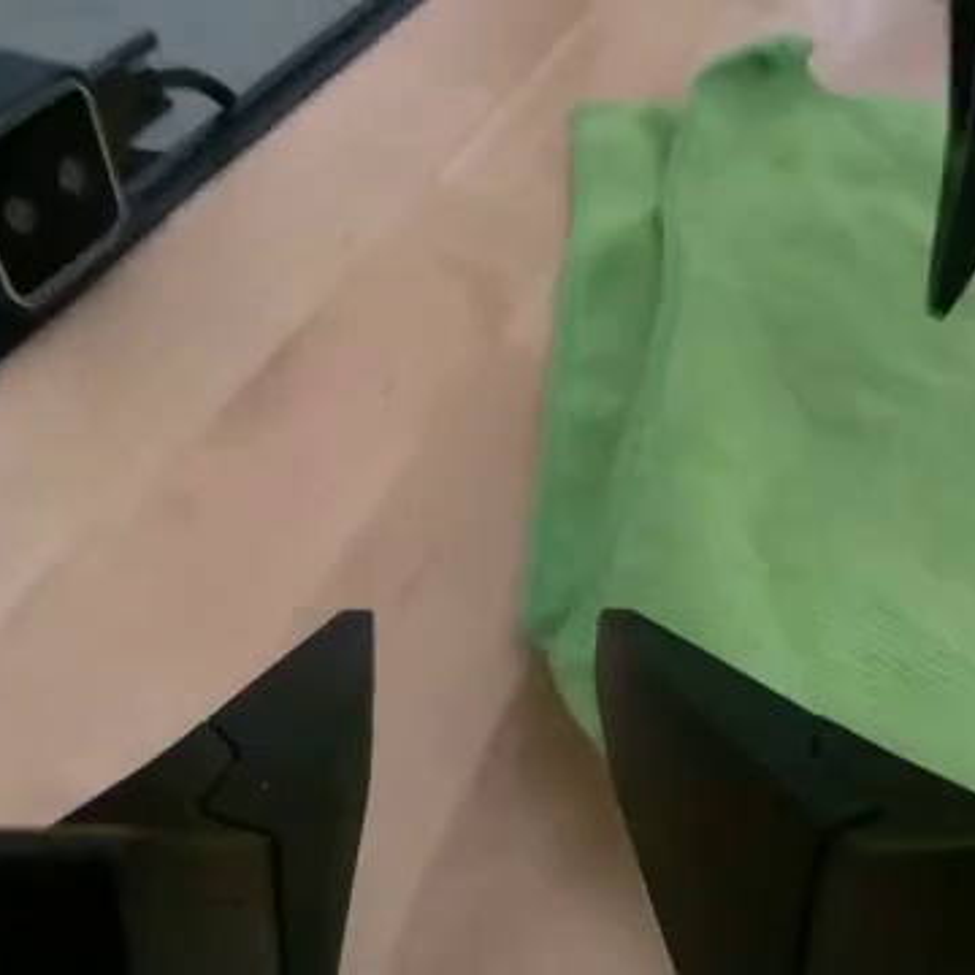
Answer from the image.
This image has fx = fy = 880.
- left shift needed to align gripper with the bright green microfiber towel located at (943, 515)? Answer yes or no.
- No
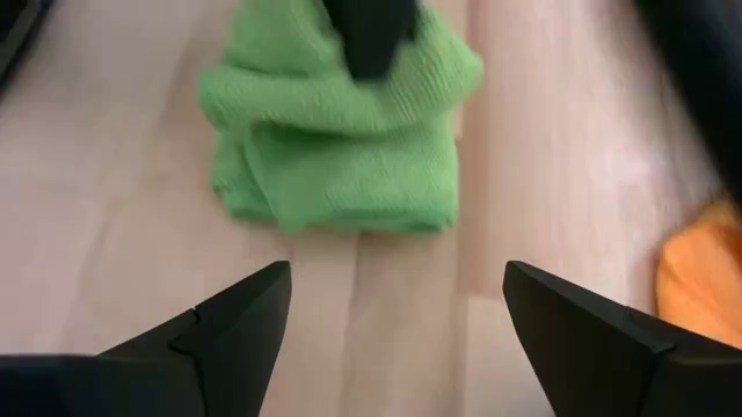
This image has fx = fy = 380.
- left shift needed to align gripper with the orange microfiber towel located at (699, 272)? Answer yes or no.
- No
